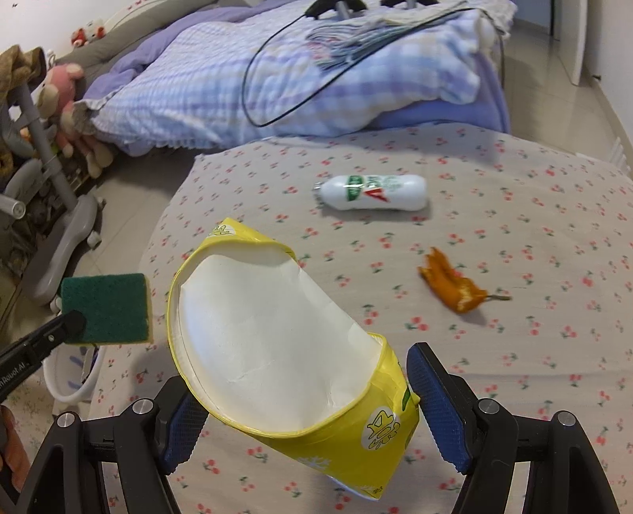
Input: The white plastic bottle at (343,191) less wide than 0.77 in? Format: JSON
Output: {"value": false}
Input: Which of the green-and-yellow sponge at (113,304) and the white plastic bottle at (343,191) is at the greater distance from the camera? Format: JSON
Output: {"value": "white plastic bottle"}
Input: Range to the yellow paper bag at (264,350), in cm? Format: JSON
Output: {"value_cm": 6.9}
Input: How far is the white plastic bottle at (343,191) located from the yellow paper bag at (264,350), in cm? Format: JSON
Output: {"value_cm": 24.8}
